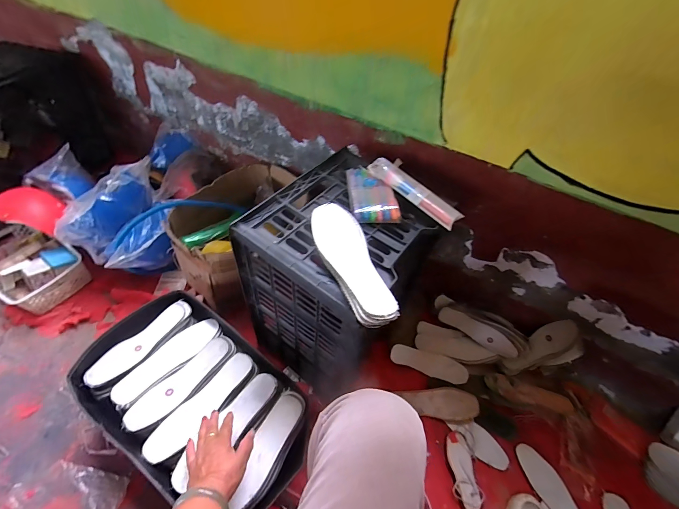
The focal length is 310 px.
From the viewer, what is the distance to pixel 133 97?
1.145 meters

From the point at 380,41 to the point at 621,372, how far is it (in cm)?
101.0

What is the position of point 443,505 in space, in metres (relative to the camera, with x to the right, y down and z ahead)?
(0.224, 0.540, 0.676)

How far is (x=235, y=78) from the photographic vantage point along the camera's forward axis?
0.841 meters

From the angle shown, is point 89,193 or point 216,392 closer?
point 216,392

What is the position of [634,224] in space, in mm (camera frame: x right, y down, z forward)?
(566, -58, 602)

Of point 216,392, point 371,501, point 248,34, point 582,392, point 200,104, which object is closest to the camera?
point 371,501

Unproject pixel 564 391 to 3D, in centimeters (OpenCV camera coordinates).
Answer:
(60.9, 37.1, 84.9)

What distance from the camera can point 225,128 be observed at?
1.004 meters

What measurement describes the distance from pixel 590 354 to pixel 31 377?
1.435 m

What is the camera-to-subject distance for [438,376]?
85.7cm

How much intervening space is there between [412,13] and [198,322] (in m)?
0.792

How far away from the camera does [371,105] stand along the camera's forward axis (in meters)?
0.711

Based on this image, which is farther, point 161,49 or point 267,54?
point 161,49

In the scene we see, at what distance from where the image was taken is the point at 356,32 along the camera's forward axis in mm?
613

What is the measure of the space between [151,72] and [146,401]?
3.249ft

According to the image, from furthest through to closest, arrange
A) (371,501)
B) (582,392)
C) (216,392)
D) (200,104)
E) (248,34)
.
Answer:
1. (200,104)
2. (582,392)
3. (248,34)
4. (216,392)
5. (371,501)

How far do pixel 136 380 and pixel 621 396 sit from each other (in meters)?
1.229

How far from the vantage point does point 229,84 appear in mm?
871

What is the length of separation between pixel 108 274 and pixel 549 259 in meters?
1.261

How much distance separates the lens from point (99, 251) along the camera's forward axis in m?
0.880

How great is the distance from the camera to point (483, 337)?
0.897 m

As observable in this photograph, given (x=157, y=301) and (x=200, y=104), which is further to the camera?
(x=200, y=104)
